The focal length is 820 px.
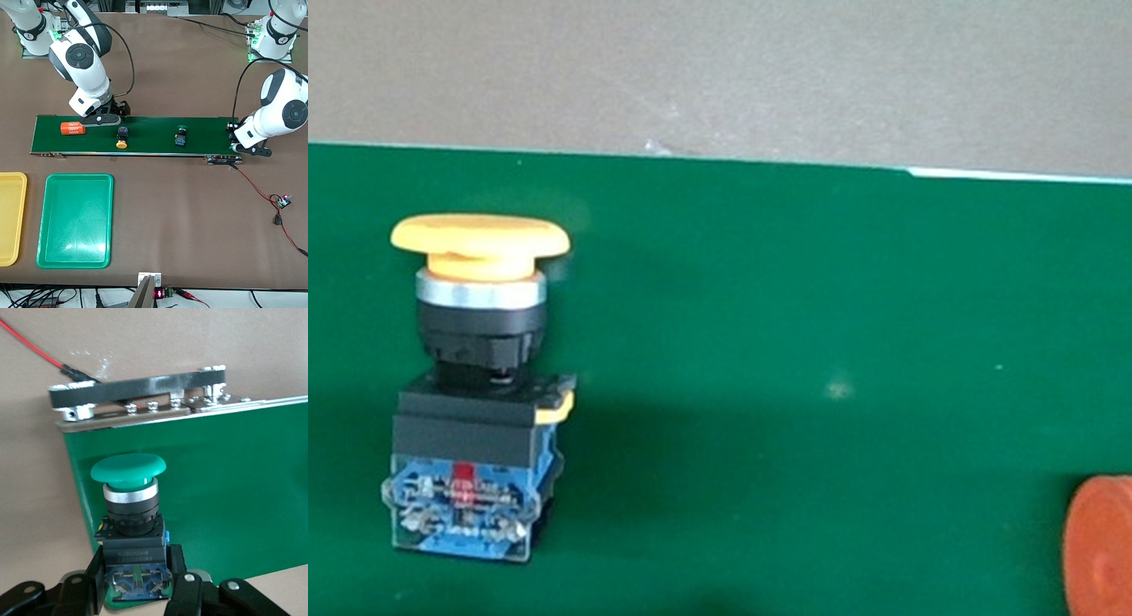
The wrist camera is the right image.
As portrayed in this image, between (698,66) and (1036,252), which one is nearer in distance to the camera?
(1036,252)

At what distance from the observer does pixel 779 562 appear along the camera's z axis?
0.205 metres

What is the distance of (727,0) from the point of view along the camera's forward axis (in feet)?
0.883

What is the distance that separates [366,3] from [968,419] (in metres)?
0.227

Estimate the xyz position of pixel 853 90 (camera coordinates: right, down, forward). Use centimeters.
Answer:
(4.2, -7.0, 27.2)

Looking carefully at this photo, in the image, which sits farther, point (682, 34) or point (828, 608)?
point (682, 34)

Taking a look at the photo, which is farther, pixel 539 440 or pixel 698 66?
pixel 698 66

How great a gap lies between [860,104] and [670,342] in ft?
0.381

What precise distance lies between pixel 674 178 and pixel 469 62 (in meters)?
0.110

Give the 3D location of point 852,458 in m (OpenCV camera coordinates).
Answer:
(0.033, 0.038, 0.205)

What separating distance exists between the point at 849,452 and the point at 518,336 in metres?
0.086

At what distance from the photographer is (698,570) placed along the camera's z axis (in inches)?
8.07

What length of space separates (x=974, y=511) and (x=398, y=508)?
14.0 cm

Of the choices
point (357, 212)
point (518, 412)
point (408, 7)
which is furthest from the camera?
point (408, 7)

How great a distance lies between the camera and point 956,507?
0.206m

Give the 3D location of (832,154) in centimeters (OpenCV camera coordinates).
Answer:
(3.6, -4.9, 27.3)

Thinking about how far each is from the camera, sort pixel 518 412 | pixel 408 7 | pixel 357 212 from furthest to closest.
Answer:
pixel 408 7, pixel 357 212, pixel 518 412

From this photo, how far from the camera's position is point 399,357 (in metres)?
0.200

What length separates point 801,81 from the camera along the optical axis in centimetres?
27.1

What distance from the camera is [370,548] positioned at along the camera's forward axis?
0.202 meters

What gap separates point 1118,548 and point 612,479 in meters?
0.116

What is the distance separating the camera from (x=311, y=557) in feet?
0.663

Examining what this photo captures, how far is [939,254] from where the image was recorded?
203mm
